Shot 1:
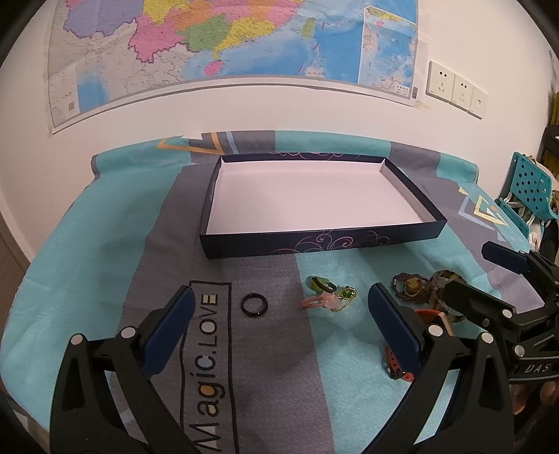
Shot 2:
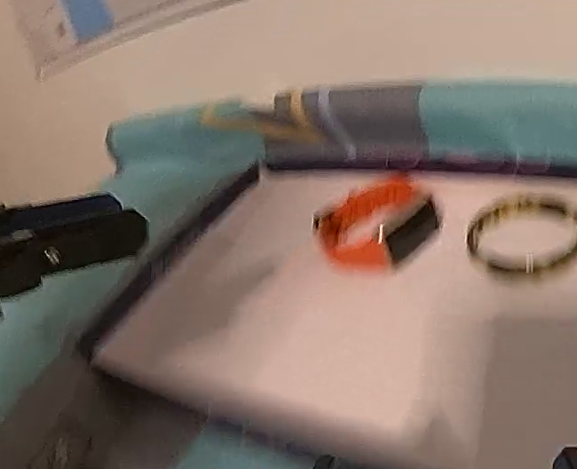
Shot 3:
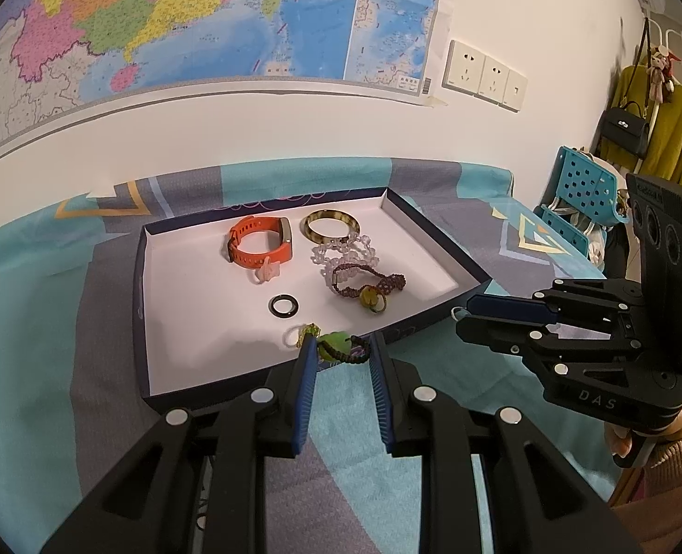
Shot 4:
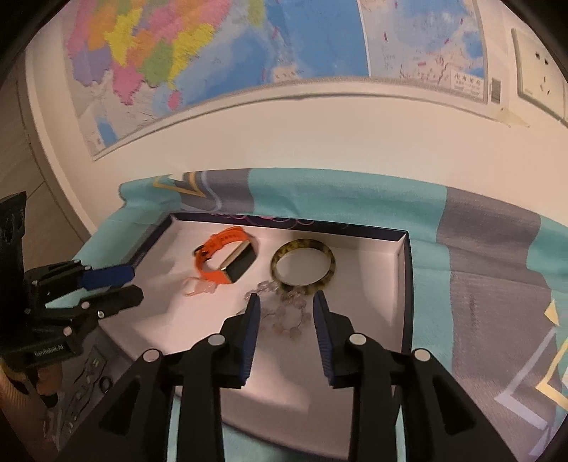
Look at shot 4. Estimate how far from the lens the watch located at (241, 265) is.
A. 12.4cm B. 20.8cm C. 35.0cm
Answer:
B
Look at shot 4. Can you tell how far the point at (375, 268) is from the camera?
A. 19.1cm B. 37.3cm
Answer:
A
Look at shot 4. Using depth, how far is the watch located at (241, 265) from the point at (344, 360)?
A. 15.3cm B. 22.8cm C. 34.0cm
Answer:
A
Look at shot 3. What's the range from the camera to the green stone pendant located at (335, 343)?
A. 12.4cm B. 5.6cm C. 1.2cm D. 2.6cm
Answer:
A
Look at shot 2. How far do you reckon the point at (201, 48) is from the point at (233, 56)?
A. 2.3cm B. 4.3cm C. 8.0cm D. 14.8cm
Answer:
B
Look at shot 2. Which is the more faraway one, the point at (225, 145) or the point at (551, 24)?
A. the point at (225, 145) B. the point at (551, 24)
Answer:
A
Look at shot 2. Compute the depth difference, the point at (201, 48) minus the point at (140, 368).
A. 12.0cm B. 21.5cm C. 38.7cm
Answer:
B
